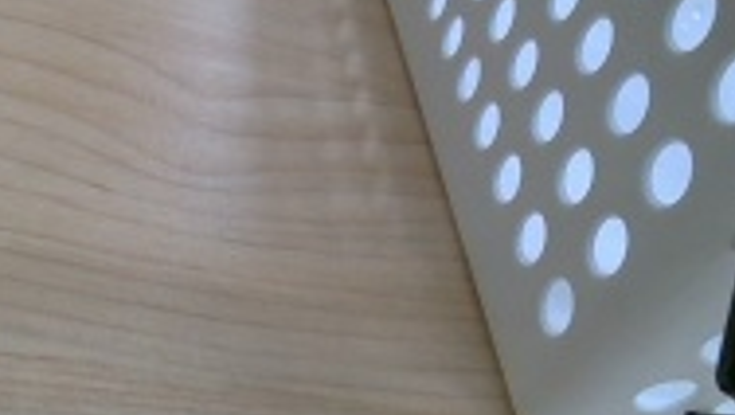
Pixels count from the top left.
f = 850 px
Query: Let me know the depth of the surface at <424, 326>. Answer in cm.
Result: It's 16.3 cm away.
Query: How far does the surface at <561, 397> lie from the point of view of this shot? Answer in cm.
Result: It's about 14.5 cm away.
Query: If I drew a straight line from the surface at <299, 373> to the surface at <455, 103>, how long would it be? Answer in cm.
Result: That's roughly 7.6 cm.
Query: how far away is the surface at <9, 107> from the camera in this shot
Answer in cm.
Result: Looks like 15.9 cm.
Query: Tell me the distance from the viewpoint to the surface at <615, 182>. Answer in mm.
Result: Estimated at 138 mm.
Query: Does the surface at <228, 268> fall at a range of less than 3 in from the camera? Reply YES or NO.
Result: NO
